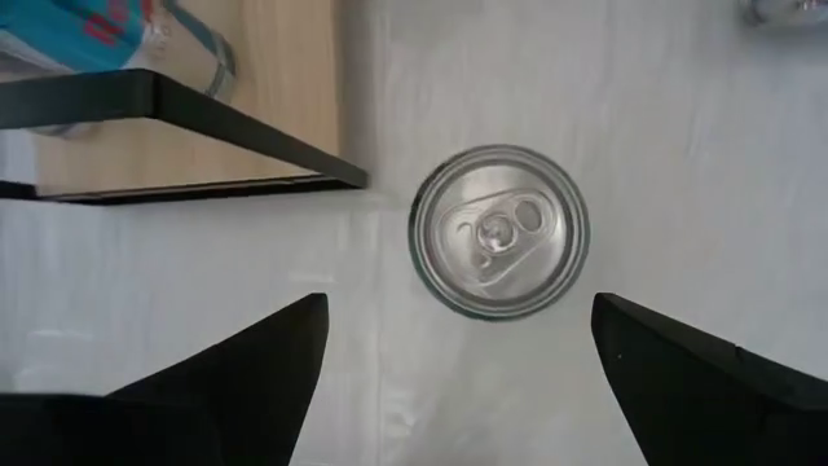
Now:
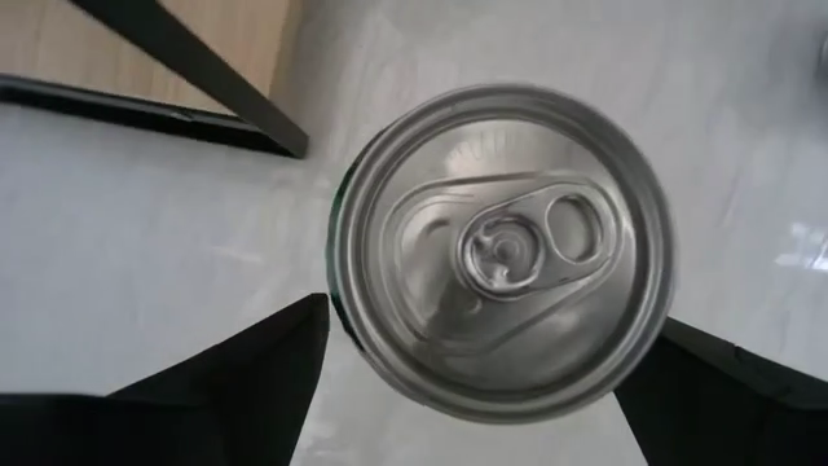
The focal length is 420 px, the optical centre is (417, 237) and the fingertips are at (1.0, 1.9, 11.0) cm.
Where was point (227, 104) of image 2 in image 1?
[316, 169]
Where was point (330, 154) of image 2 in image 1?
[383, 179]
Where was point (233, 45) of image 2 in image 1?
[308, 129]
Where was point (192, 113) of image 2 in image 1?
[292, 179]
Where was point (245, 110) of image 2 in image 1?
[331, 171]
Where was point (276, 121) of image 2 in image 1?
[346, 170]
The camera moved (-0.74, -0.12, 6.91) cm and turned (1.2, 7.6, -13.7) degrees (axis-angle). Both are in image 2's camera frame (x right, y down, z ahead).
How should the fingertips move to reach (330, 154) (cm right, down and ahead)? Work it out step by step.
Match in image 1: (383, 179)
Lens distortion: small
With the camera's turn undone = (383, 179) rotated by (-1.2, -7.6, 13.7) degrees = (341, 174)
Parallax in y = 174 - 154 = 20 px
Pixels from centre = 174 - 237 = -63 px
Depth = (focal length × move down - pixels from centre × move ahead) / parallax = (420 × (-0.12) - (-63) × 6.91) / 20 = (-50.4 - (-435.33)) / 20 = 384.93 / 20 = 19.2 cm
Right of the camera = (x - centre x) × depth / focal length = (330 - 417) × 19.2 / 420 = -4.0 cm
Down from the camera = (y - centre y) × depth / focal length = (154 - 237) × 19.2 / 420 = -3.8 cm
From the fingertips = (right, down, depth) - fingertips = (-4.0, -3.8, 19.2) - (1.0, 1.9, 11.0) = (-5.0, -5.7, 8.2) cm
Is that point where the fingertips would close? no
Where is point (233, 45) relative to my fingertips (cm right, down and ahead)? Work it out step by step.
Match in image 1: (308, 129)
Lens distortion: small
With the camera's turn undone = (308, 129) rotated by (-1.2, -7.6, 13.7) degrees = (277, 104)
Parallax in y = 104 - 45 = 59 px
Pixels from centre = 104 - 237 = -133 px
Depth = (focal length × move down - pixels from centre × move ahead) / parallax = (420 × (-0.12) - (-133) × 6.91) / 59 = (-50.4 - (-919.03)) / 59 = 868.63 / 59 = 14.7 cm
Right of the camera = (x - centre x) × depth / focal length = (233 - 417) × 14.7 / 420 = -6.4 cm
Down from the camera = (y - centre y) × depth / focal length = (45 - 237) × 14.7 / 420 = -6.7 cm
From the fingertips = (right, down, depth) - fingertips = (-6.4, -6.7, 14.7) - (1.0, 1.9, 11.0) = (-7.4, -8.6, 3.7) cm
Is that point where the fingertips would close? no
